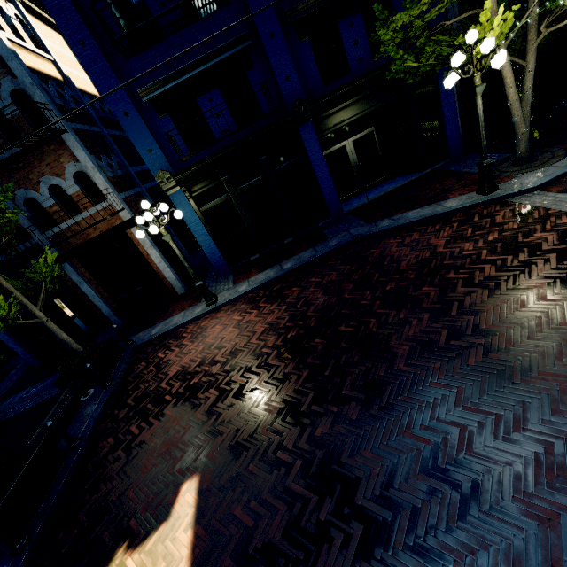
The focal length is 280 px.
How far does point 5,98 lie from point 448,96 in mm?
14125

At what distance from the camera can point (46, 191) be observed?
957cm

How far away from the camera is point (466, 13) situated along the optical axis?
652cm

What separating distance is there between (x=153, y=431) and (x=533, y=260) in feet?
26.6

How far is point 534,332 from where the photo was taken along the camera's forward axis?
4113 mm

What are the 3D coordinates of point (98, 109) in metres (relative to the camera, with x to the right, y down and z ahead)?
(-8.12, -7.66, 12.47)

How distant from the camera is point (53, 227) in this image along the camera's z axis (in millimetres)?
10211

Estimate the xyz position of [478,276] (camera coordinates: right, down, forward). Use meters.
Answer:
(3.78, -0.13, 5.49)

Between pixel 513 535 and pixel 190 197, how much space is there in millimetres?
10676

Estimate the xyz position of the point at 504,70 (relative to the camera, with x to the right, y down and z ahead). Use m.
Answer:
(5.47, -5.27, 7.01)

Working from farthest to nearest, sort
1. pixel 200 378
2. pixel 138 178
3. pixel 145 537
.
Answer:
pixel 138 178, pixel 200 378, pixel 145 537

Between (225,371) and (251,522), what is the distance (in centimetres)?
312

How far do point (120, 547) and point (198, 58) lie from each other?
37.4 ft

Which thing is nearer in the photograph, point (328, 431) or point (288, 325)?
point (328, 431)

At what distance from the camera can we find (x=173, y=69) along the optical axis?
8.66m

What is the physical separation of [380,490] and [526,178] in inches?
332

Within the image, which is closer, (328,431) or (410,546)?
(410,546)

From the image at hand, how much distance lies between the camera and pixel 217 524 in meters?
3.81

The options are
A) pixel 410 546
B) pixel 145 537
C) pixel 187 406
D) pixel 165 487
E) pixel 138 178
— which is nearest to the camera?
pixel 410 546

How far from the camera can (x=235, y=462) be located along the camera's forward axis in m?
4.47

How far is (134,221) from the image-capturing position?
402 inches

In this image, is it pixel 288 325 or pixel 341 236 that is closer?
pixel 288 325

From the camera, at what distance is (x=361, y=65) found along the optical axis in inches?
369
